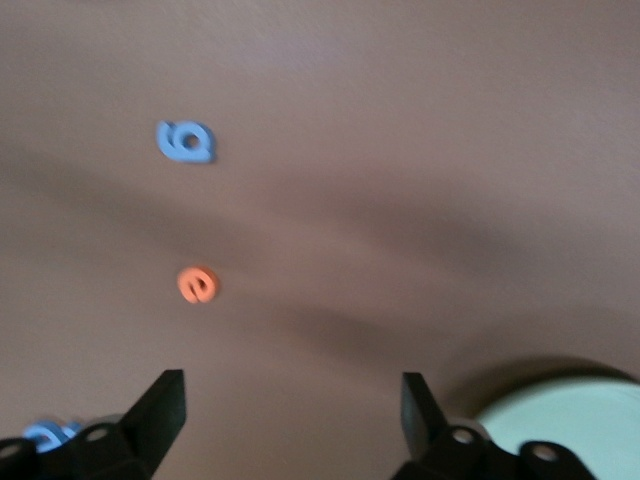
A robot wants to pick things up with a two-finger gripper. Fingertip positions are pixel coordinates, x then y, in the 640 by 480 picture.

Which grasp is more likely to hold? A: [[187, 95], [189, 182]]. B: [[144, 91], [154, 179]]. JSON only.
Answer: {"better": "A", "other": "misses"}

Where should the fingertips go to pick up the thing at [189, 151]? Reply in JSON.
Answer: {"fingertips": [[184, 104], [191, 175]]}

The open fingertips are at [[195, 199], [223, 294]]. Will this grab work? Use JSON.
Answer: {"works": false, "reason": "slips"}

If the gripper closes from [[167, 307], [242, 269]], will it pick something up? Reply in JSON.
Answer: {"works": true}

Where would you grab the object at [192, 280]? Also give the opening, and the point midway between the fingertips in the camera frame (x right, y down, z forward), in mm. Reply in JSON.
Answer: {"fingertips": [[173, 260], [226, 303]], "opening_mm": 48, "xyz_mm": [-88, 29, 278]}

